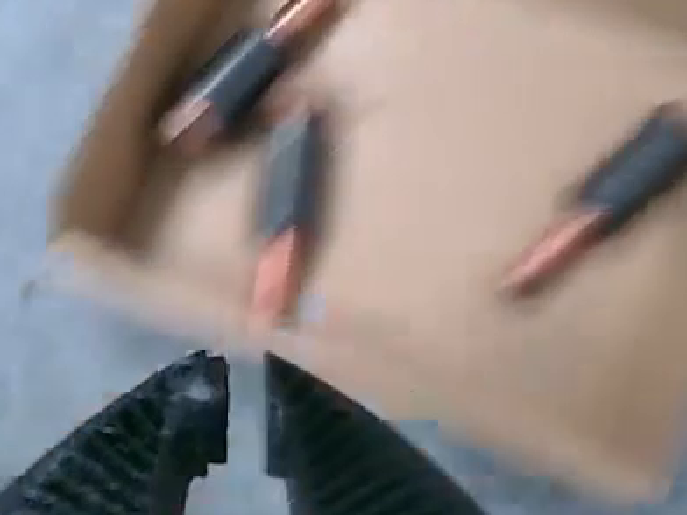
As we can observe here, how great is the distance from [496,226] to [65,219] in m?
0.118

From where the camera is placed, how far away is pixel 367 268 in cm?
22.3

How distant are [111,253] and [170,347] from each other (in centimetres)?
3.2

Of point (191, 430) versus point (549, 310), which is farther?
point (549, 310)

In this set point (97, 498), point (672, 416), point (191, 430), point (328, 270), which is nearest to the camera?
point (97, 498)

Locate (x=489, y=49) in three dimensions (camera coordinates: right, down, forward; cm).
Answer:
(4.3, -6.1, 23.9)

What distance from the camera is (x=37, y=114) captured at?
22.4 cm

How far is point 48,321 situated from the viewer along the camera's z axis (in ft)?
0.705

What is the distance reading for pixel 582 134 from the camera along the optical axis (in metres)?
0.235

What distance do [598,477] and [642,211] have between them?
0.267 ft

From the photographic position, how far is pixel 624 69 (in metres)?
0.239

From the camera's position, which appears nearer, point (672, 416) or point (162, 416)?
point (162, 416)

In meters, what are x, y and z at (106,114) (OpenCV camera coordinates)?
(-0.059, -0.036, 0.196)

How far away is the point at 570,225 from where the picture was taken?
221mm

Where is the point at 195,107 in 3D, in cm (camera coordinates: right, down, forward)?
(-4.1, -4.1, 21.8)

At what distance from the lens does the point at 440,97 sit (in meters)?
0.235

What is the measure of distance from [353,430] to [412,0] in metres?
0.162

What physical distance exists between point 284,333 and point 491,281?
0.067m

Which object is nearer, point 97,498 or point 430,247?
point 97,498

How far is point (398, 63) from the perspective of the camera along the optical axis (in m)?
0.236

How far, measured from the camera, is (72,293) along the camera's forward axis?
8.53 inches

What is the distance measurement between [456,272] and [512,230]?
20mm

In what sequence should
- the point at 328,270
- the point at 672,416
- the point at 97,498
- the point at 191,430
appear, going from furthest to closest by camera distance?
the point at 328,270 → the point at 672,416 → the point at 191,430 → the point at 97,498
